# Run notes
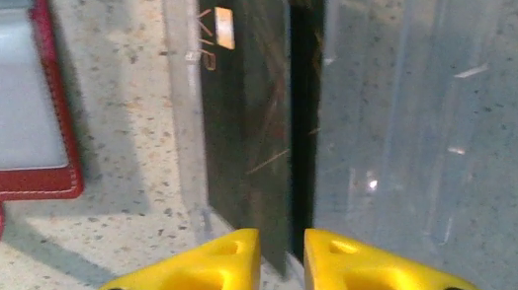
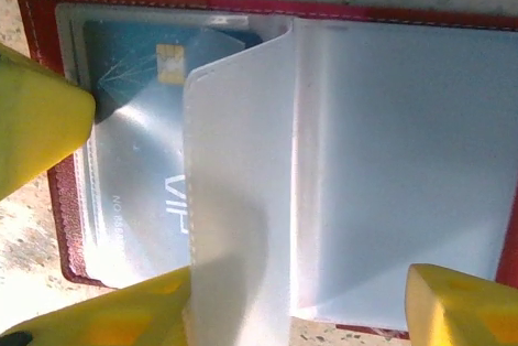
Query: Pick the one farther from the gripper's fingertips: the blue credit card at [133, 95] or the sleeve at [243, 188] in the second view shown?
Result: the blue credit card
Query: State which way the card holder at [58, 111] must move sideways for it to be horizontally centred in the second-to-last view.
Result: right
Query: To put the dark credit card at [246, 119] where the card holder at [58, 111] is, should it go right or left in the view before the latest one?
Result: left
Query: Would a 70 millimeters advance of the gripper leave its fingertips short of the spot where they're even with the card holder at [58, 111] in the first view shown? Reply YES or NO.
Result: NO
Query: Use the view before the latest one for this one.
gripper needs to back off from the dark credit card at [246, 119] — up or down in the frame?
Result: down
